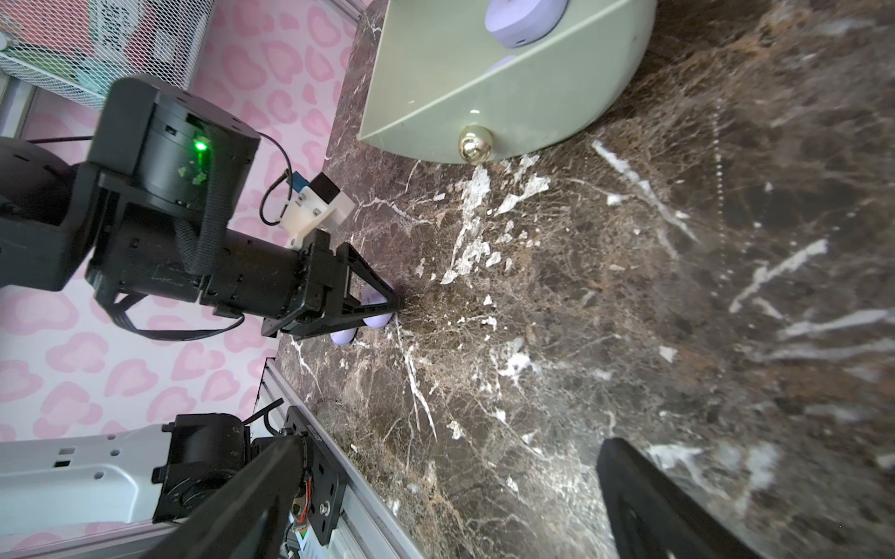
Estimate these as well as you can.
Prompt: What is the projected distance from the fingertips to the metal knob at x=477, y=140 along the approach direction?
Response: around 0.149m

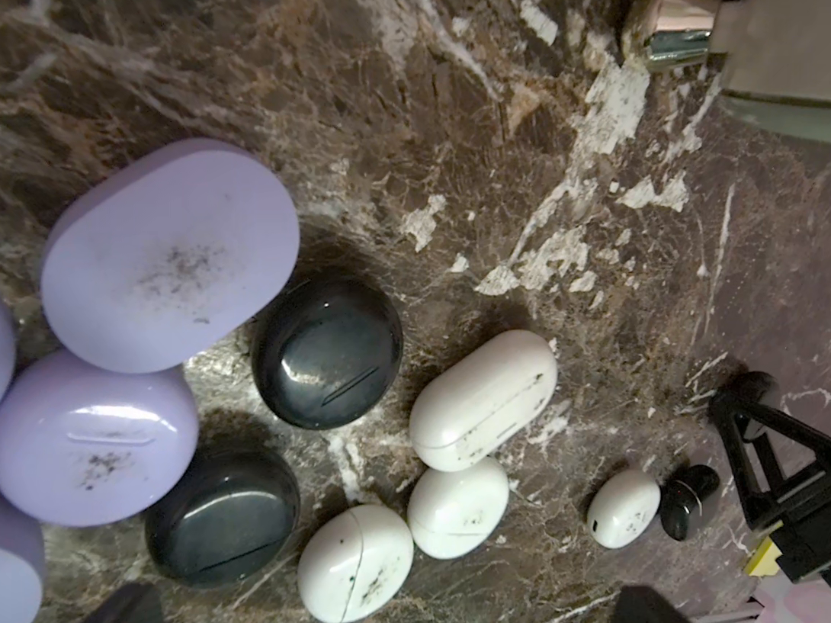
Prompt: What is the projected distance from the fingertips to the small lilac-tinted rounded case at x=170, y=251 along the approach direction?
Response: around 0.044m

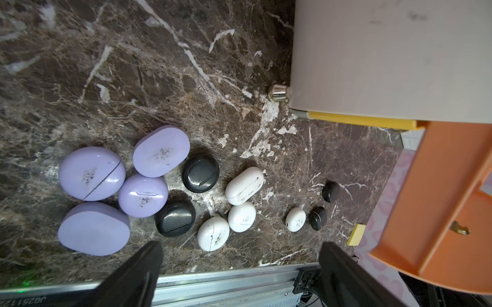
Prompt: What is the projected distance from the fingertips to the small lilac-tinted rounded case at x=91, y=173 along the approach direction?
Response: around 0.070m

